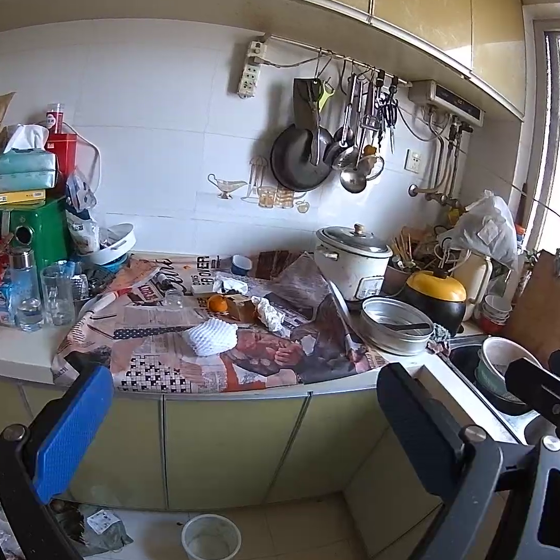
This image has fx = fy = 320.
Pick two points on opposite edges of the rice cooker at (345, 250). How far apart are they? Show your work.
Physical span ≈ 25.6 cm
Edges: (325, 227), (381, 289)
Span in the image = √((381 - 325)² + (289 - 227)²) = 84 px
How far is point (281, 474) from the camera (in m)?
0.841
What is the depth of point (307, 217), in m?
1.102
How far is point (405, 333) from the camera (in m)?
0.795
